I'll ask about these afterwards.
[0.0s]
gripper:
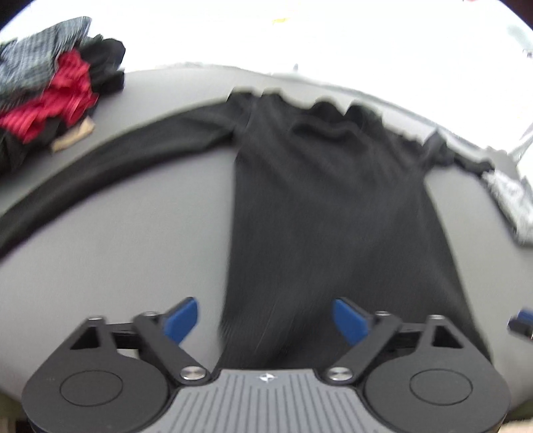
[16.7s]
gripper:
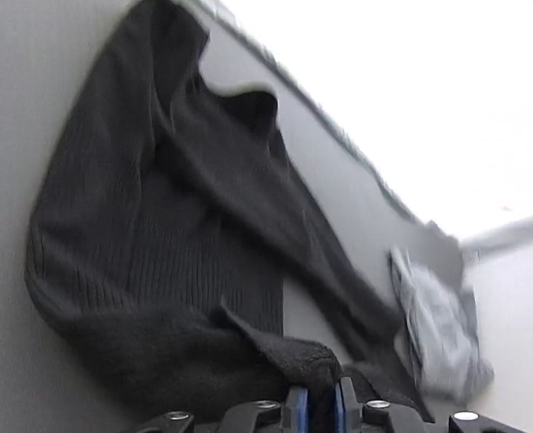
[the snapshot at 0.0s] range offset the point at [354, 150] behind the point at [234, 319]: 15.2 centimetres.
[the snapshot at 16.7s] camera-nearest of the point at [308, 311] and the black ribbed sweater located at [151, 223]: The black ribbed sweater located at [151, 223].
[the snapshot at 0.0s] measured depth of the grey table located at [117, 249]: 22.0 centimetres.
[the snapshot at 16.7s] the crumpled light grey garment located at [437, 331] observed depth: 61.0 centimetres.
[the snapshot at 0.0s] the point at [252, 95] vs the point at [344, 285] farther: The point at [252, 95].
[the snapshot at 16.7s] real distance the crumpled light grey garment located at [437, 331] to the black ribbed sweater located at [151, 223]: 51.8 centimetres.
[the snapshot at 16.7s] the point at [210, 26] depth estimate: 53.4 centimetres.
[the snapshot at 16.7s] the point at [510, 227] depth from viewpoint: 86.9 centimetres.
